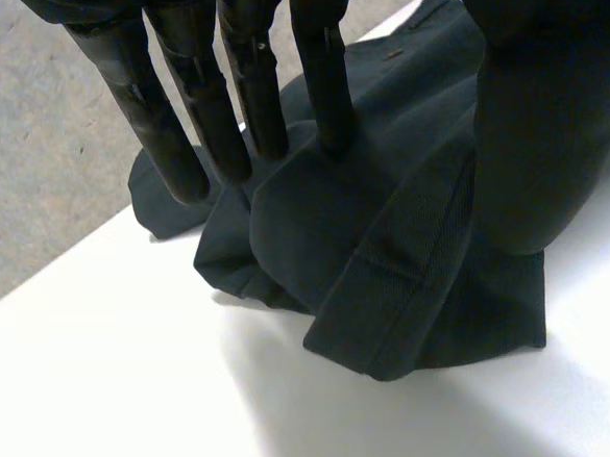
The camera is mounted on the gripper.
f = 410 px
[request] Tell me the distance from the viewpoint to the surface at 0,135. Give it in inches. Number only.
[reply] 21.3
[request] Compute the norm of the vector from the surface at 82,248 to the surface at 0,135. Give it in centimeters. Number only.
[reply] 17.6
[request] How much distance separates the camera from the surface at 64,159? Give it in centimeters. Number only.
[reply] 58.0
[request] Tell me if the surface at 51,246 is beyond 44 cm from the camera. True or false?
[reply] True.
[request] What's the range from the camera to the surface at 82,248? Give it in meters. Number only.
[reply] 0.570
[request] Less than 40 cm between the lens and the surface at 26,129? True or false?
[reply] False.
